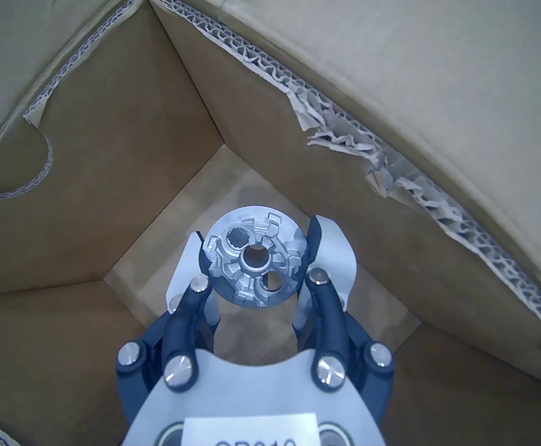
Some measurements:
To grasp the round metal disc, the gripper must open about 53 millimetres.
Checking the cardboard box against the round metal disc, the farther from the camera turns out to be the cardboard box.
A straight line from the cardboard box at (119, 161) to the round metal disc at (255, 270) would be 136 millimetres long.
